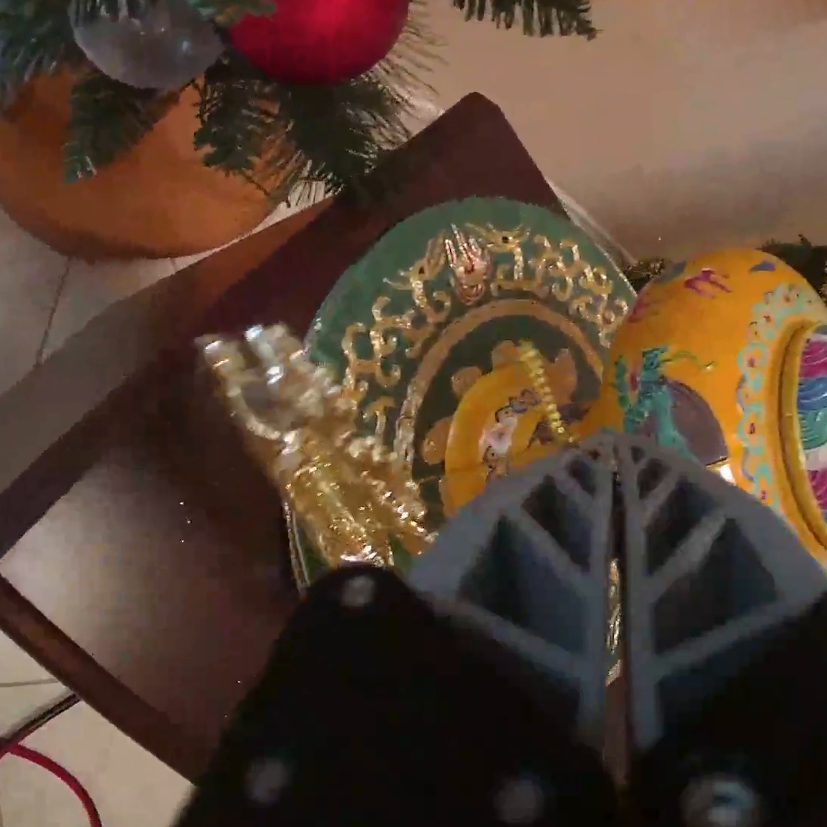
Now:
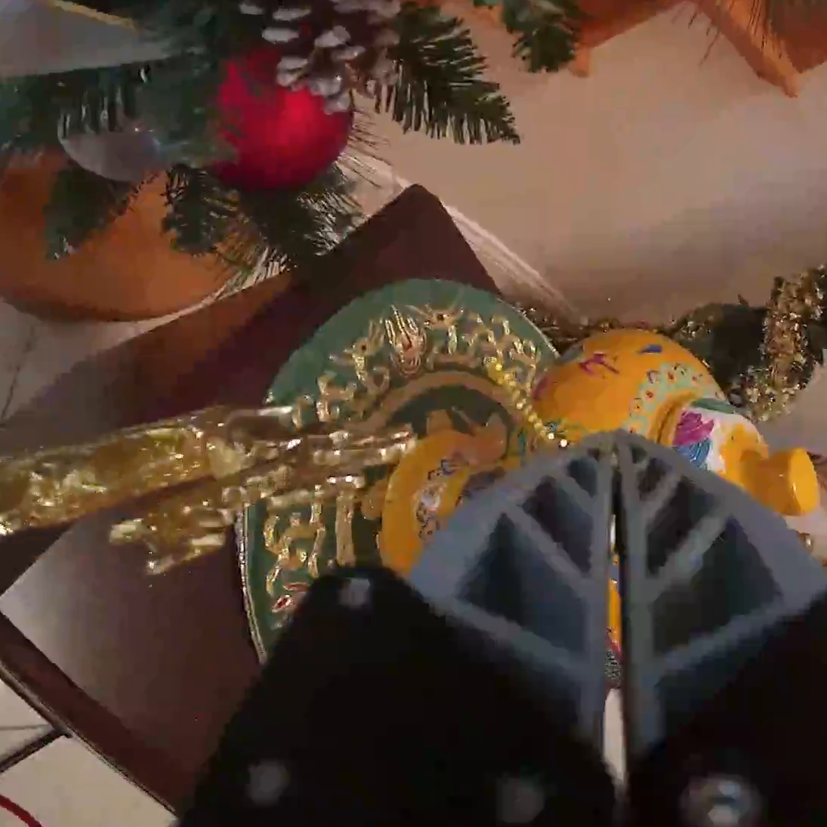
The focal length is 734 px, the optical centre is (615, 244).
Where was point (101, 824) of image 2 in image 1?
[143, 779]
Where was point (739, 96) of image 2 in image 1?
[807, 17]
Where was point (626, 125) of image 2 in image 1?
[682, 52]
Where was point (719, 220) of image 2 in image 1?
[779, 154]
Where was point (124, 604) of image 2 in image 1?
[145, 562]
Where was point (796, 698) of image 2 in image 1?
on the gripper
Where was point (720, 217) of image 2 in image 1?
[780, 151]
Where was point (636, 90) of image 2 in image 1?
[694, 12]
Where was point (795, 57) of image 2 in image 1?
out of view
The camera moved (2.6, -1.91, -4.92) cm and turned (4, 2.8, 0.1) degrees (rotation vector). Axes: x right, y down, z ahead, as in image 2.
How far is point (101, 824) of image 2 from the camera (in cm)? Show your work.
Same point in image 1: (143, 779)
Lens distortion: too large to triangulate
Depth by eye ~ 68.5 cm
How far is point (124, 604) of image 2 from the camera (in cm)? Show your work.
Same point in image 1: (145, 562)
Lens distortion: too large to triangulate
Depth by eye ~ 26.3 cm
